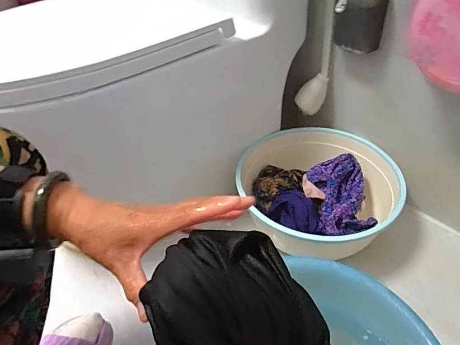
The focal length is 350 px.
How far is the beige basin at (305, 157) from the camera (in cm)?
81.2
